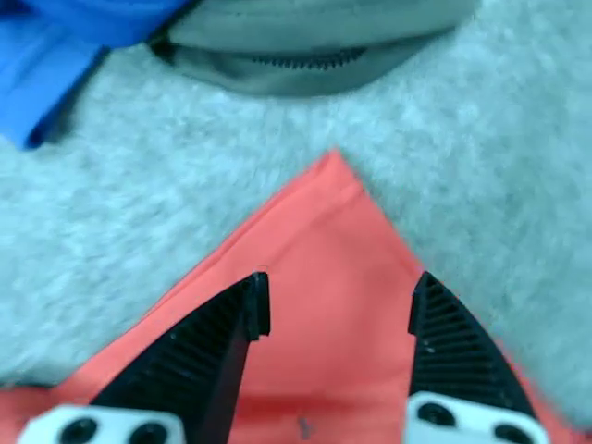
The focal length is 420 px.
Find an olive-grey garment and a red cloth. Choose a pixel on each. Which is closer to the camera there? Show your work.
Olive-grey garment: pixel (253, 46), depth ~ 12.7 cm
Red cloth: pixel (331, 367), depth ~ 18.9 cm
Compare the depths: 12.7 < 18.9
Answer: olive-grey garment
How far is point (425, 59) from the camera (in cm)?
14.5
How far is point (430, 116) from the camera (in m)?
0.152
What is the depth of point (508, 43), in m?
0.144
